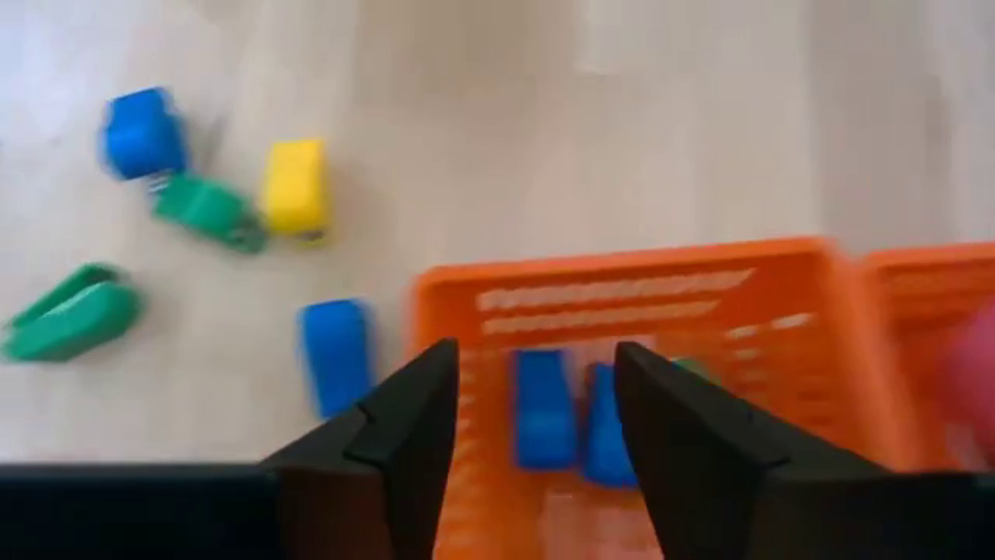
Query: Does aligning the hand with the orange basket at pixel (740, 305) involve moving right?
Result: yes
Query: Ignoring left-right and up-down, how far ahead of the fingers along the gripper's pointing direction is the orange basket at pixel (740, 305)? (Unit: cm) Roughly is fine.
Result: Looking down the gripper's axis, the fingertips are behind the orange basket at pixel (740, 305) by 5 cm.
